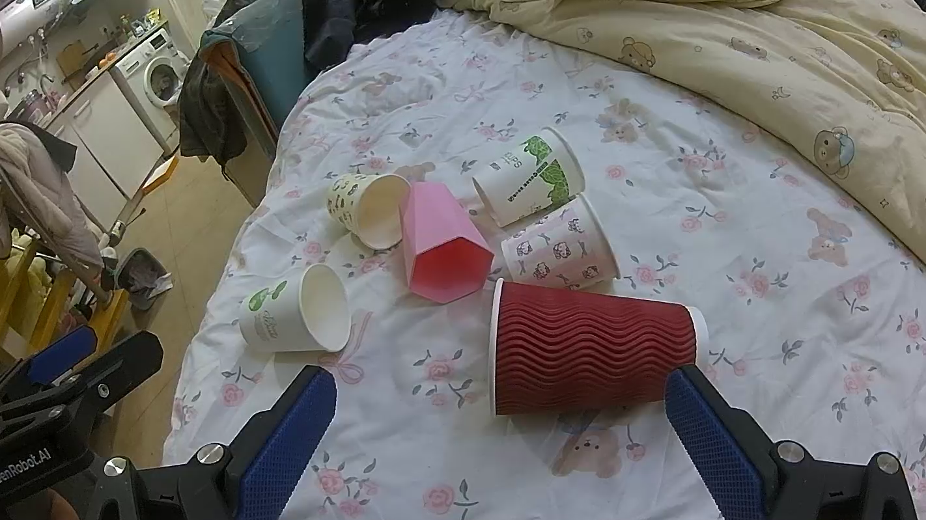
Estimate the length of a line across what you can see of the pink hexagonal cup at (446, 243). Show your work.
Actual size ≈ 10.1 cm
Edges: (439, 183), (454, 299)
Size in pixels = √((454 − 439)² + (299 − 183)²) = 117 px
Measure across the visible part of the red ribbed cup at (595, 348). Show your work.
Actual size ≈ 6.6 cm
Edges: (588, 409), (603, 295)
Size in pixels = √((603 − 588)² + (409 − 295)²) = 115 px
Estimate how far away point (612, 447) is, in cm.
22.3
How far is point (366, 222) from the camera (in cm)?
34.1
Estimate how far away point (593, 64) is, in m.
0.516
